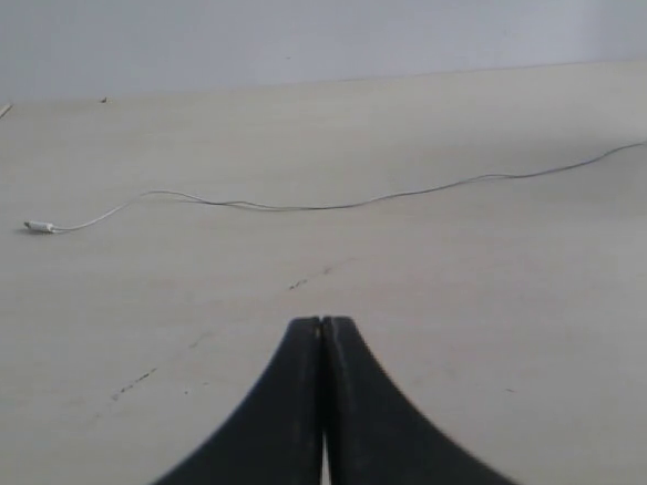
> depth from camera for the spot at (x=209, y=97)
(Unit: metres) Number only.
0.637
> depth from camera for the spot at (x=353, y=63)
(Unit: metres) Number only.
0.641
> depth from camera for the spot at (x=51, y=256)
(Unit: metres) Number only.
0.423
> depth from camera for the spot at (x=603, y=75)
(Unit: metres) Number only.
0.617
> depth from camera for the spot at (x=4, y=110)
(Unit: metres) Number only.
0.644
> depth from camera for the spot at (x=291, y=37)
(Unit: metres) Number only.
0.619
